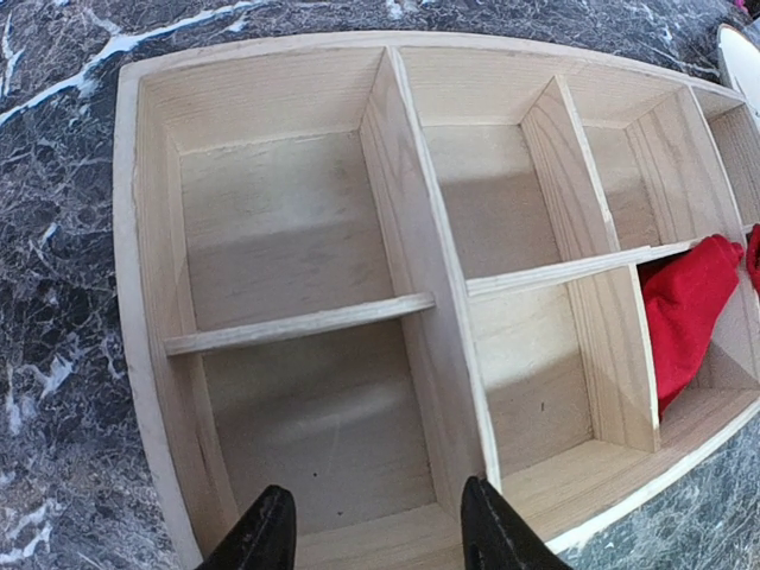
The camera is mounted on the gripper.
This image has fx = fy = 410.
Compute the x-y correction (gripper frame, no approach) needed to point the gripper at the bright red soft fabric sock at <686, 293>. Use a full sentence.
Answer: The alignment correction needed for the bright red soft fabric sock at <686, 293> in the end effector's frame is 130 millimetres to the right and 27 millimetres up.
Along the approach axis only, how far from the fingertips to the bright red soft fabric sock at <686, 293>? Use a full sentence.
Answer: In the pointing direction, the distance still to close between the jaws and the bright red soft fabric sock at <686, 293> is 60 millimetres.
